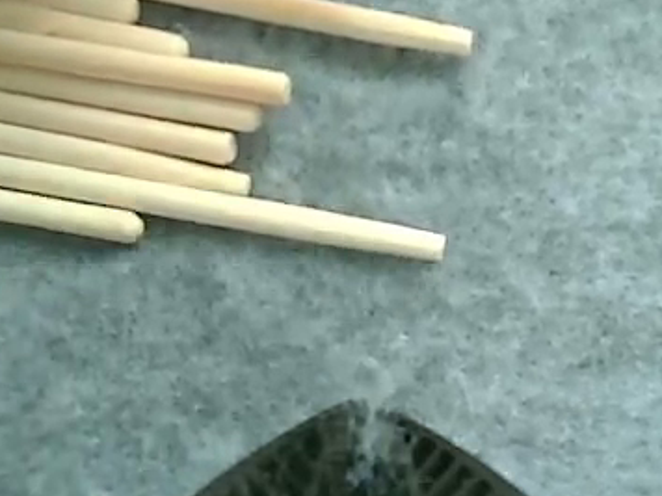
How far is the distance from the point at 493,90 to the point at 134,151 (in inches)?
2.47

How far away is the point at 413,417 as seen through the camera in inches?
5.37

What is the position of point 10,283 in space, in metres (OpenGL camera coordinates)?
(-0.055, -0.006, -0.152)

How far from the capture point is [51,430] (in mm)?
146

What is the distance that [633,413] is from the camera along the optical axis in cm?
13.1

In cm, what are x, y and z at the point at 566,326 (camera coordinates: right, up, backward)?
(3.9, -1.3, -13.5)

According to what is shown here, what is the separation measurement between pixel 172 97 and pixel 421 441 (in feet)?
0.240

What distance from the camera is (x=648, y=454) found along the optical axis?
0.129 metres

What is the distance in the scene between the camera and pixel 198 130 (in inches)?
5.81

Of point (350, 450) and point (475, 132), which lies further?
point (475, 132)

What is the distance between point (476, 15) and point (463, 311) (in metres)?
0.053

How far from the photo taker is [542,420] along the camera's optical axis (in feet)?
0.436

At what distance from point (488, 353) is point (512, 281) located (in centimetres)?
1.3

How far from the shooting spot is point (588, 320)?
13.5 centimetres

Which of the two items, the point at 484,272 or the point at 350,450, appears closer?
the point at 350,450

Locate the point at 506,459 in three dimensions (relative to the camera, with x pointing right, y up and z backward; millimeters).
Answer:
(28, -34, -133)

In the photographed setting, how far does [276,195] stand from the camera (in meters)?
0.147

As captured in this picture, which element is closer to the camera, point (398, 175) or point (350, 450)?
point (350, 450)

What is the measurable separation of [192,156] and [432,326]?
1.98 inches

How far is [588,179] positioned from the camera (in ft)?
0.456
